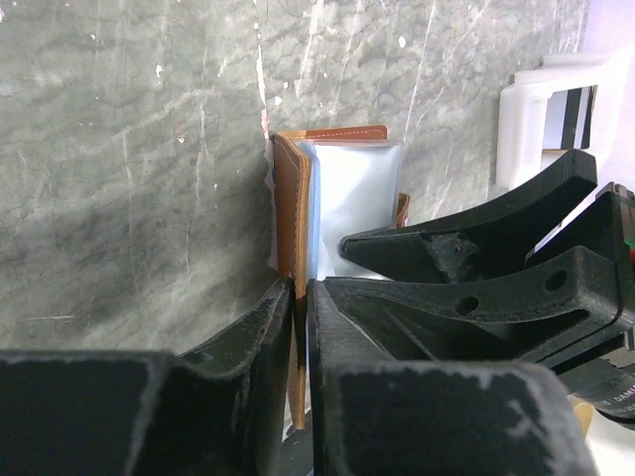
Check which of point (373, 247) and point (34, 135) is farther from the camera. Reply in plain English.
When point (373, 247) and point (34, 135) are compared by camera distance, the farther is point (373, 247).
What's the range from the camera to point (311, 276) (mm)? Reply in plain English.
In this image, the depth of point (311, 276) is roughly 141 mm.
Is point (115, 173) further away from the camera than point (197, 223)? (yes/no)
no
